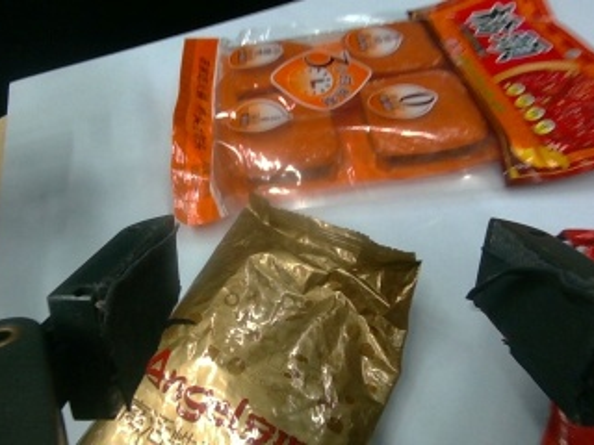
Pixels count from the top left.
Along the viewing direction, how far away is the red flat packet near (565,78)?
236 millimeters
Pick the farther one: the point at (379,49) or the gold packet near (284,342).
the point at (379,49)
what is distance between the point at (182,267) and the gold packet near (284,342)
77 millimeters
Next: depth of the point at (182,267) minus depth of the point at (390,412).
49 millimeters
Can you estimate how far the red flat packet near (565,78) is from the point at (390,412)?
213 millimeters
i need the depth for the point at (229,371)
140 millimeters
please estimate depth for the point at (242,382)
137 millimeters
